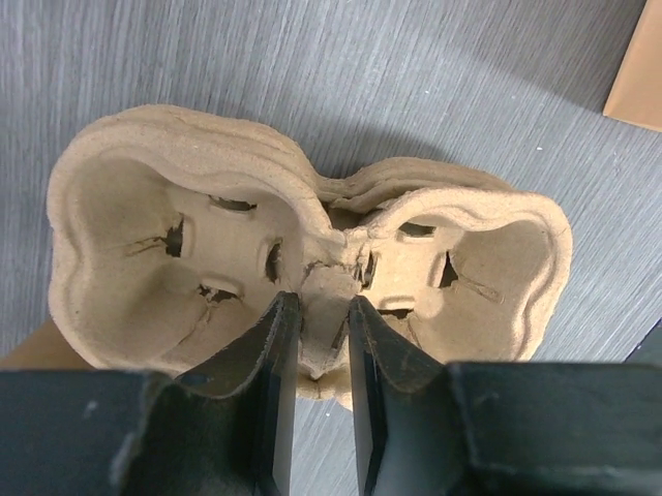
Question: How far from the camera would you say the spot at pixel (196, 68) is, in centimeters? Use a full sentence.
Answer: Along the camera's viewing axis, the spot at pixel (196, 68) is 19.7 centimeters out.

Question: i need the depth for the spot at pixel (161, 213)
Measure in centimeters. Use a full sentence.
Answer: The spot at pixel (161, 213) is at a depth of 17.8 centimeters.

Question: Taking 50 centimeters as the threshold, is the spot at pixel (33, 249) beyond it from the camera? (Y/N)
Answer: N.

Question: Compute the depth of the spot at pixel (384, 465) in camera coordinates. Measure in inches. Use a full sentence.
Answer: The range from the camera to the spot at pixel (384, 465) is 2.6 inches.

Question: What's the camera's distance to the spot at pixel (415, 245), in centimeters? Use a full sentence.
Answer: The camera is separated from the spot at pixel (415, 245) by 20.2 centimeters.

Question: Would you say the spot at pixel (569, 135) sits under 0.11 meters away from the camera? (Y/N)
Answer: N.

